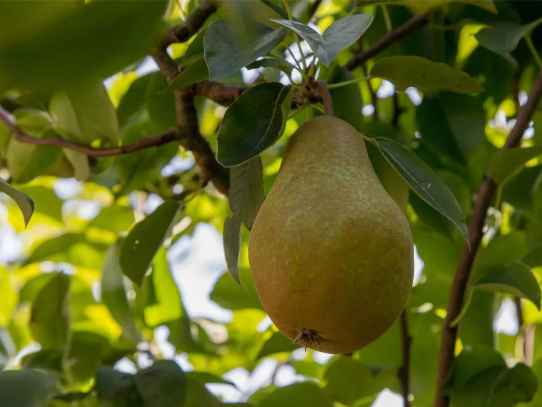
In this image, the depth of the ripe pear at (330, 243) is roughly 36.3 centimeters.
The estimated distance from the green leaf at (425, 76) to the leaf stem at (348, 82) is 3.6 centimeters.
Of the leaf stem at (348, 82) and point (288, 212), the one sitting further away is the leaf stem at (348, 82).
The estimated distance from the ripe pear at (330, 243) to point (238, 217) is 9.0 centimeters.
The estimated distance from point (333, 268) to point (288, 212) is 3.2 centimeters.
